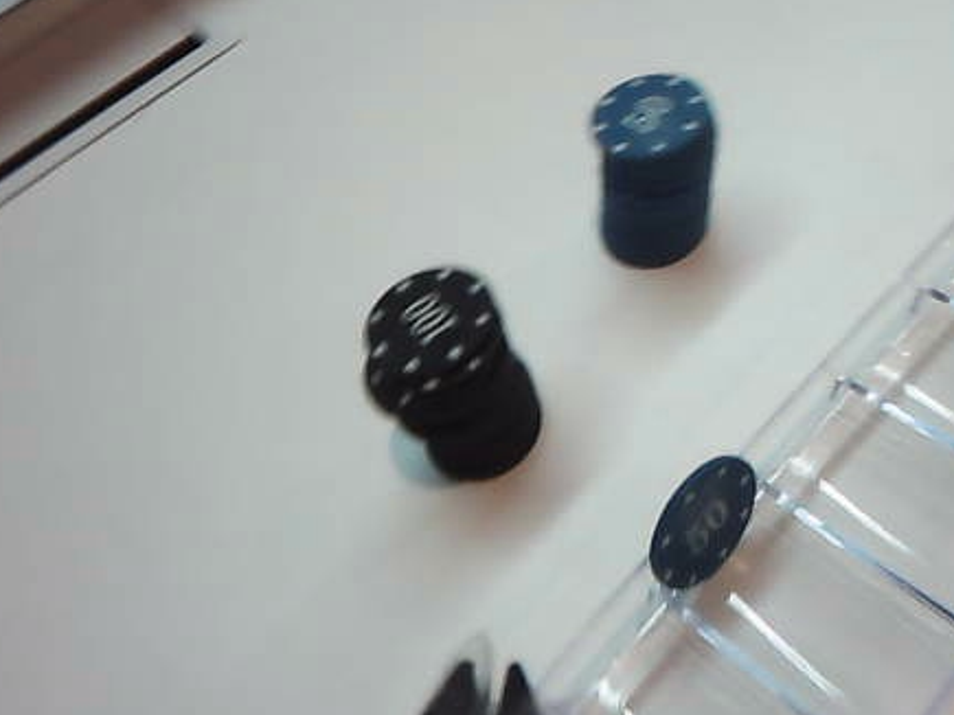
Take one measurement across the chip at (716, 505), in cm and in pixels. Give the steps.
Real span ≈ 3.9 cm
Edges: (659, 582), (749, 462)
Span in the image = √((749 − 659)² + (582 − 462)²) = 150 px
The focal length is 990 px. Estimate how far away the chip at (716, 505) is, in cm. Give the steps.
Depth = focal length × real span ÷ span in the image = 990 × 3.9 ÷ 150 = 25.7 cm
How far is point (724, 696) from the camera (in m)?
0.252
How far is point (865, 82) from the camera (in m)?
0.378
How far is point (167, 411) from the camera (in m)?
0.350
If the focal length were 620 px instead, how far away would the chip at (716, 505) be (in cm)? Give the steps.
Depth = focal length × real span ÷ span in the image = 620 × 3.9 ÷ 150 = 16.1 cm
